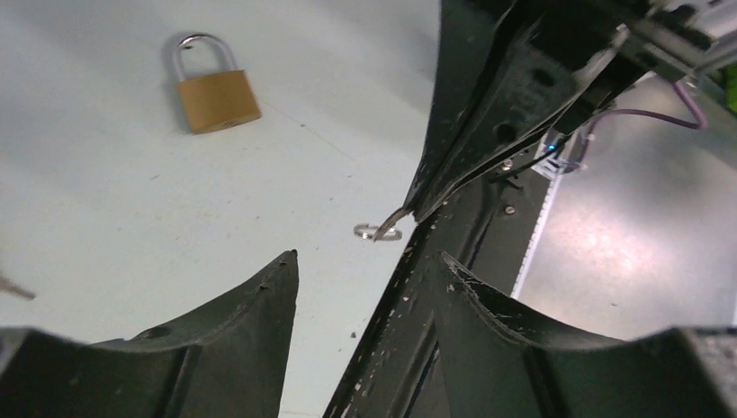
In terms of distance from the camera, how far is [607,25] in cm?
9.9

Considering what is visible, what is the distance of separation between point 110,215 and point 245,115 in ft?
0.482

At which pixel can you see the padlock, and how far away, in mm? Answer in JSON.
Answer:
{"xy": [216, 97], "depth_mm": 363}

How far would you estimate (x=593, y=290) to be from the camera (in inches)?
18.86

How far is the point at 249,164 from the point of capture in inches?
14.89

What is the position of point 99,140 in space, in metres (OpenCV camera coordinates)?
(-0.240, -0.061, 0.341)

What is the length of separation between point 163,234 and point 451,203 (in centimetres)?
29.3

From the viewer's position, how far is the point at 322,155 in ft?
1.325

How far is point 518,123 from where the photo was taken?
0.435 feet

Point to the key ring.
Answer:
(371, 231)

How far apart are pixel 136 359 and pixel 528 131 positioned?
0.421 feet

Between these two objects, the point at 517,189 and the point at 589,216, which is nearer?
the point at 517,189

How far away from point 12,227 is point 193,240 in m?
0.136

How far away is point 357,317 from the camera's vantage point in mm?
383

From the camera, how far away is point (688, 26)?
100 mm

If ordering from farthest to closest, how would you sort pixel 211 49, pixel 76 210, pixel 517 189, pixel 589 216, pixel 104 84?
pixel 589 216 → pixel 517 189 → pixel 211 49 → pixel 104 84 → pixel 76 210

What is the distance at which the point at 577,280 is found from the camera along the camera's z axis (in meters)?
0.474

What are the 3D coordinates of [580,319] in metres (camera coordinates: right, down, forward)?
(0.256, 0.133, 0.465)

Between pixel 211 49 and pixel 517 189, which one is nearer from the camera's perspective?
pixel 211 49
